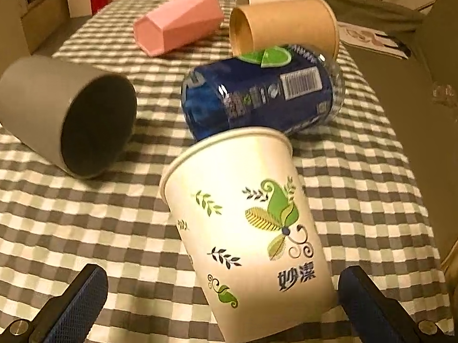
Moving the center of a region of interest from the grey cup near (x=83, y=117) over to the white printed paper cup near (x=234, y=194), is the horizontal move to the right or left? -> Right
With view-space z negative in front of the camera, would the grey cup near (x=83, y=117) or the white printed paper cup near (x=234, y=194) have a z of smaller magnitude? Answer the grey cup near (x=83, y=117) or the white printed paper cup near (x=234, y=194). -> The white printed paper cup
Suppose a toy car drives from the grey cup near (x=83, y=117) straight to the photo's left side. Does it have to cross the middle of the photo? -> No
